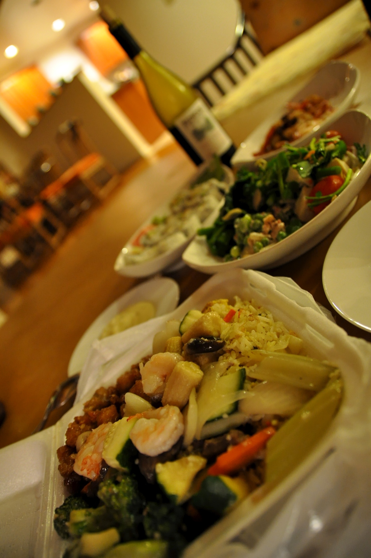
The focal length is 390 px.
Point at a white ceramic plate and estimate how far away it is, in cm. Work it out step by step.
Position in the image: (321, 84)
Edges: (232, 164), (357, 69)
Size in the image = √((357 − 232)² + (164 − 69)²) = 157 px
Actual size ≈ 19.6 cm
Depth = focal length × actual size / size in the image = 390 × 19.6 / 157 = 48.7 cm
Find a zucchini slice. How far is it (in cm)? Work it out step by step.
Position in the image: (218, 395)
Edges: (195, 435), (237, 368)
Size in the image = √((237 − 195)² + (435 − 368)²) = 79 px
Actual size ≈ 4.7 cm
Depth = focal length × actual size / size in the image = 390 × 4.7 / 79 = 23.2 cm
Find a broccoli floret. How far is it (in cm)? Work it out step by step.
Position in the image: (123, 504)
Edges: (114, 477), (134, 539)
Size in the image = √((134 − 114)² + (539 − 477)²) = 65 px
Actual size ≈ 3.6 cm
Depth = focal length × actual size / size in the image = 390 × 3.6 / 65 = 21.6 cm
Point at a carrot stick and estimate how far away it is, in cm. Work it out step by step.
Position in the image: (241, 453)
Edges: (209, 474), (274, 429)
Size in the image = √((274 − 209)² + (474 − 429)²) = 79 px
Actual size ≈ 4.3 cm
Depth = focal length × actual size / size in the image = 390 × 4.3 / 79 = 21.2 cm
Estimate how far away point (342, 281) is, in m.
0.271
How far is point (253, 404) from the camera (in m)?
0.227
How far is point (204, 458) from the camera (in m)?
0.223
